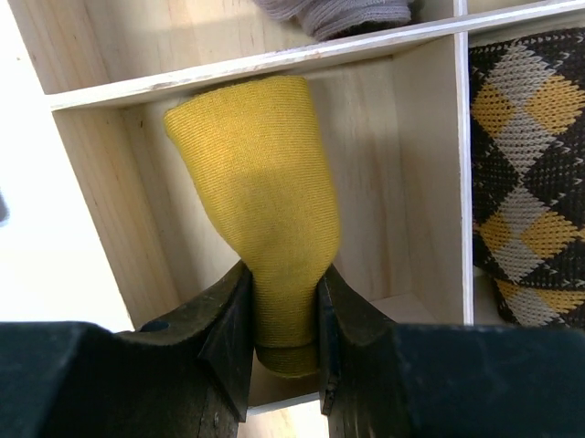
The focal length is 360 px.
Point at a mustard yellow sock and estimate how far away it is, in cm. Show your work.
Position in the image: (247, 139)
Edge pixels: (231, 87), (312, 372)
Apparent size = √((312 - 231)² + (372 - 87)²) = 296 px
Physical size ≈ 9.7 cm
Depth = focal length · physical size / apparent size = 360 · 9.7 / 296 = 11.8 cm
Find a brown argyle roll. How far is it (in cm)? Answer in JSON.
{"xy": [526, 79], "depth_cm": 9.9}
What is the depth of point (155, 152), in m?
0.14
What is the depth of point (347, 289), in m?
0.10
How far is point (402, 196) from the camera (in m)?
0.15
